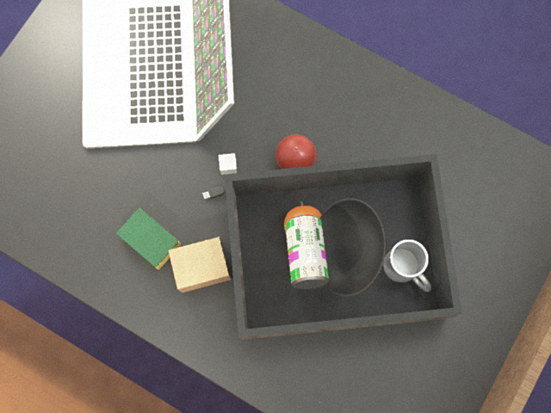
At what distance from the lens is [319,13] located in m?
2.410

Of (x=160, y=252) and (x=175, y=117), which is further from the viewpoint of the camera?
(x=175, y=117)

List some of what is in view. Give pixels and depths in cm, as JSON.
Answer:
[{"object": "laptop", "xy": [154, 70], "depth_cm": 146.3}, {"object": "cube", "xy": [227, 163], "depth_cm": 139.8}]

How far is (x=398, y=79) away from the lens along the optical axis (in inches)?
57.89

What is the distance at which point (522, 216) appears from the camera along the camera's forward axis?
140.5cm

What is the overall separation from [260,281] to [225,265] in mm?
94

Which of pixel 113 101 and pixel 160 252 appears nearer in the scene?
pixel 160 252

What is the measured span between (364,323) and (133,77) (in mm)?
698

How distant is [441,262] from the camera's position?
130.4cm

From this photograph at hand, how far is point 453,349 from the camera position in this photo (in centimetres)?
134.8

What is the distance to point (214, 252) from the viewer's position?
132.4cm

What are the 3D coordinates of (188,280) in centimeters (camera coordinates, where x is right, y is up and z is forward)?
(-16.3, -13.8, 131.3)

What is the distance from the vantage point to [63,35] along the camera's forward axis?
4.906 feet

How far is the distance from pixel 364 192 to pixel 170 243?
1.316 feet

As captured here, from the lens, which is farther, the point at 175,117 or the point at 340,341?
the point at 175,117

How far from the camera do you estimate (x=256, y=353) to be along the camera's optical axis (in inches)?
53.05

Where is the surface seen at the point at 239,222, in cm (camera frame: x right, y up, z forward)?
(-7.2, -3.2, 140.1)

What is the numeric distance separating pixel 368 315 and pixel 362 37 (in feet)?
4.276
